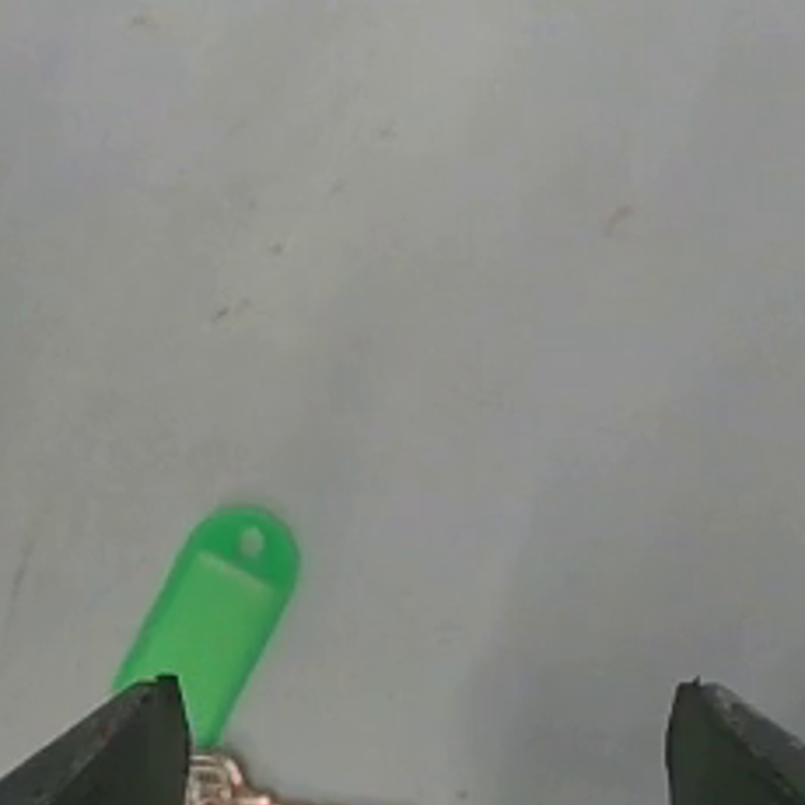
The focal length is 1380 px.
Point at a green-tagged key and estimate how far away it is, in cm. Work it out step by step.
Pixel: (215, 617)
Edges: (159, 591), (263, 643)
Span in pixels = √((263 − 159)² + (643 − 591)²) = 116 px
True span ≈ 2.2 cm
Depth = focal length × true span / span in pixels = 1380 × 2.2 / 116 = 26.2 cm
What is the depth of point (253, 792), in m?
0.243
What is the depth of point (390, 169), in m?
0.258
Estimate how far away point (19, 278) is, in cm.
27.4
